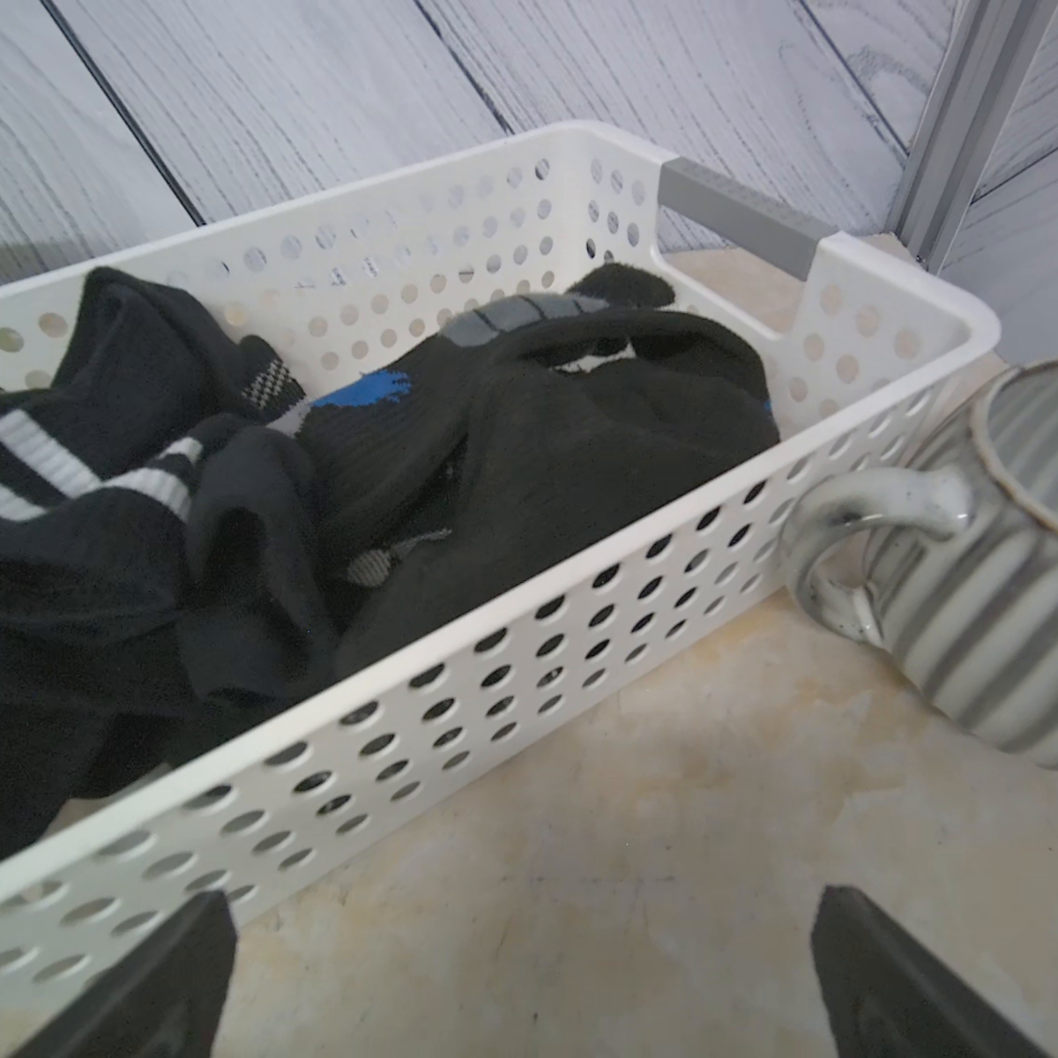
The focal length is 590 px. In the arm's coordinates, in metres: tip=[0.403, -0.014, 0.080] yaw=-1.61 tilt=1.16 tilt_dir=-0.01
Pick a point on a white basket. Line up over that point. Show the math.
White basket: at (412, 690)
Where the gripper would land: (546, 967)
Gap right in the image ≈ -0.023 m
Gap up in the image ≈ 0.032 m
Image right, in the arm's axes = (cos(yaw), sin(yaw)) = (cos(-1.61), sin(-1.61)) = (-0.039, -0.999)
Image up, in the arm's axes = (-sin(yaw), cos(yaw)) = (0.999, -0.039)
Move = gap right * image right + gap up * image up = -0.023 * (-0.039, -0.999) + 0.032 * (0.999, -0.039) = (0.033, 0.022) m
Goal = tip + move = (0.403, -0.014) + (0.033, 0.022) = (0.436, 0.008) m
Distance to move = sqrt(0.033^2 + 0.022^2) = 0.040 m
Already lined up (within 0.02 m)? 0.040 >= 0.02, so no
